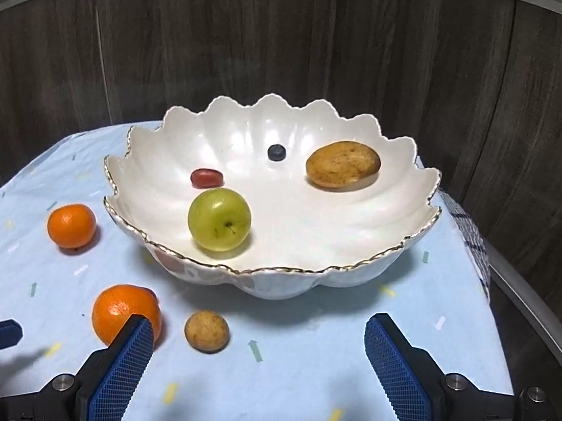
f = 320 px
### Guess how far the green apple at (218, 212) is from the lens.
~8.8 in

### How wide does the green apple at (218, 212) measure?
~1.9 in

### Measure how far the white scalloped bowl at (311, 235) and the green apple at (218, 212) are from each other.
~3.4 in

